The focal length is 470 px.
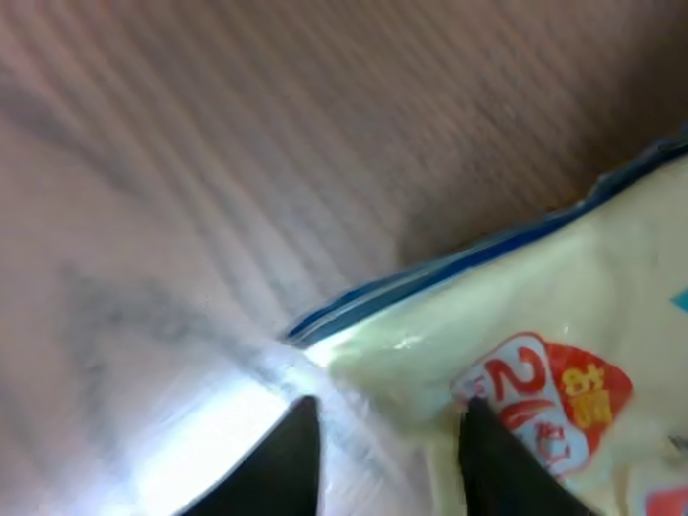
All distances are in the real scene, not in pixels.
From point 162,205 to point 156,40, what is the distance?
4.3 centimetres

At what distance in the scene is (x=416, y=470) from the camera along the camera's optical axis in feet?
0.38

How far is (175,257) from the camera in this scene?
0.13 m

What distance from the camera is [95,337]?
0.442ft

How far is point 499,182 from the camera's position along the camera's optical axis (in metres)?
0.11

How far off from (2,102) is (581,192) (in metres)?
0.16

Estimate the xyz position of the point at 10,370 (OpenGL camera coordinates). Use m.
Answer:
(-0.095, -0.032, -0.141)

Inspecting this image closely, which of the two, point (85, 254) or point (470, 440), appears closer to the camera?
point (470, 440)

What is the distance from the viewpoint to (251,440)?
12.6 centimetres

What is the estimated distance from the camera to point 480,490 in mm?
72

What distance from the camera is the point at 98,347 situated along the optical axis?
135mm

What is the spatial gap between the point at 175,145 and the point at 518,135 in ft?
0.29

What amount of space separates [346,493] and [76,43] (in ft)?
0.46

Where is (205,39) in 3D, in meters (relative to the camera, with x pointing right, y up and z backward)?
(-0.035, 0.057, -0.124)

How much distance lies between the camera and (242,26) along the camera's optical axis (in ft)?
0.40

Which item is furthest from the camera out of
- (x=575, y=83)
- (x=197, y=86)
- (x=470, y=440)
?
(x=197, y=86)

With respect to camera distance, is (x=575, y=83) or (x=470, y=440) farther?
(x=575, y=83)
